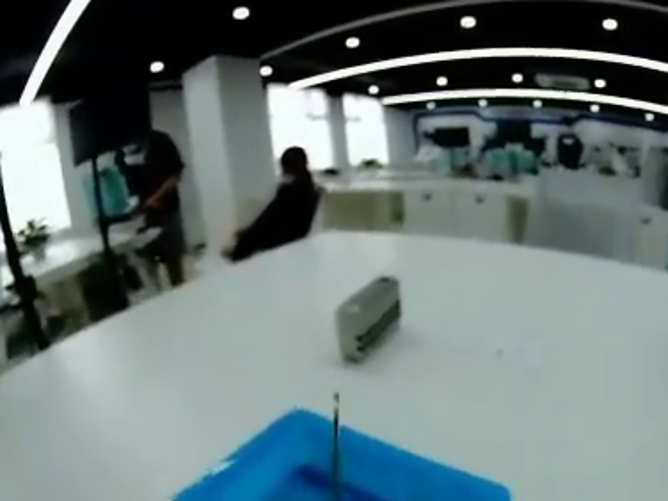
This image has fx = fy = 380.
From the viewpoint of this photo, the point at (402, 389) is 36 centimetres away.
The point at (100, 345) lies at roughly 54 centimetres from the camera.
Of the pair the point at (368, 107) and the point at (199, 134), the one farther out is the point at (368, 107).
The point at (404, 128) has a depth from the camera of 553 centimetres.
